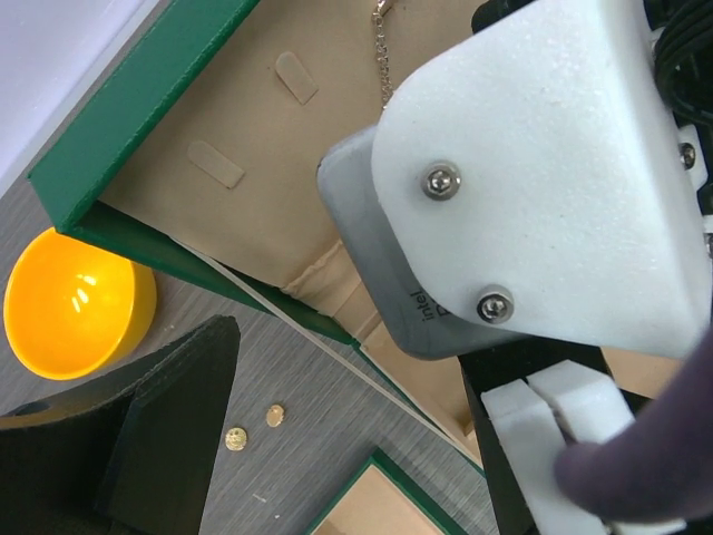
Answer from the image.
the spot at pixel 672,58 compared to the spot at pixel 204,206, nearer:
the spot at pixel 672,58
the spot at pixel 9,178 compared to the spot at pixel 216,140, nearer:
the spot at pixel 216,140
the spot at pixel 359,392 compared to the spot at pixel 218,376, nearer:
the spot at pixel 218,376
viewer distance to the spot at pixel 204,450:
11.5cm
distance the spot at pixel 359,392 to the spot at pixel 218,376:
18.8cm
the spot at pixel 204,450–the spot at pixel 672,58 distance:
13.5cm
